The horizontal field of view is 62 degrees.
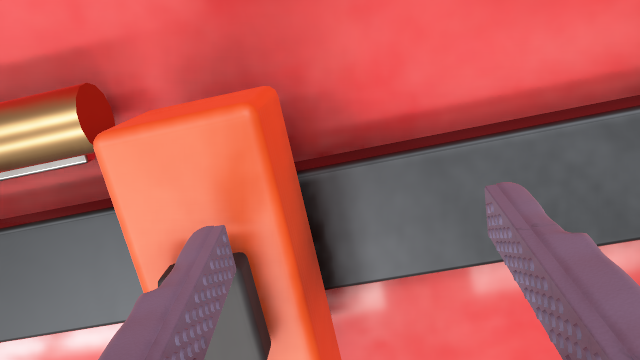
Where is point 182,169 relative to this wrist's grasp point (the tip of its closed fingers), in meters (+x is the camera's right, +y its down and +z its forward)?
(-0.058, -0.019, 0.013)

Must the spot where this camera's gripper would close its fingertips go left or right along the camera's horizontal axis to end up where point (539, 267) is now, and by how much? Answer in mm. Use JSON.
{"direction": "right", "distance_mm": 37}

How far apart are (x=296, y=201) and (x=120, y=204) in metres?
0.067

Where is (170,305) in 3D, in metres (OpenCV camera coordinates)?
(-0.035, 0.030, 0.125)

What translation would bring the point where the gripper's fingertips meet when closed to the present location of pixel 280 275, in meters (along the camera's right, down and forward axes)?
(-0.025, 0.019, 0.023)

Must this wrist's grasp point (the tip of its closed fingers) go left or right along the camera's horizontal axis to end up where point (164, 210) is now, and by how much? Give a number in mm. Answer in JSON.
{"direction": "left", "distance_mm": 66}

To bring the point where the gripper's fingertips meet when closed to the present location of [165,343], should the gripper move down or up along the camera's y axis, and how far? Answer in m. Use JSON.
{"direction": "down", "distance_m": 0.019}

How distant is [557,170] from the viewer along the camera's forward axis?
22.4cm

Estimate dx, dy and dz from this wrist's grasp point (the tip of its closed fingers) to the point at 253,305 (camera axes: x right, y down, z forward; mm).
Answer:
(-34, 28, 15)

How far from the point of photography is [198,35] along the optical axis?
0.241m

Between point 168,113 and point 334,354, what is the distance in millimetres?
127

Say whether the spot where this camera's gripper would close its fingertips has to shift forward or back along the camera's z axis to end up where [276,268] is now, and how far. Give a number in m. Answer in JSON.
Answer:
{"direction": "forward", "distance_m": 0.022}

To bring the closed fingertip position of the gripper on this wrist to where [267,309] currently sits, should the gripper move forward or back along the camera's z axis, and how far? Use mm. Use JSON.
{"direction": "forward", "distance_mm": 27}

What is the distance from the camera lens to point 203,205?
0.184m

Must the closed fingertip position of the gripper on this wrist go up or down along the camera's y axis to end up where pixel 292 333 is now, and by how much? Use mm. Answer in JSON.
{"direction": "down", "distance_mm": 41}

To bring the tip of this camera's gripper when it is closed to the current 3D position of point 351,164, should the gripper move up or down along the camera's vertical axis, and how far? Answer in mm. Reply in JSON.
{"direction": "up", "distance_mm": 22}

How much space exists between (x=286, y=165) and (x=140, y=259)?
6.4cm

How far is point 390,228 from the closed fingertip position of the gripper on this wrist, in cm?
7.3

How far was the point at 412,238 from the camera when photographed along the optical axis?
23.8 cm

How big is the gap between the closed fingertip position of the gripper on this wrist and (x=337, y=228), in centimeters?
7.2
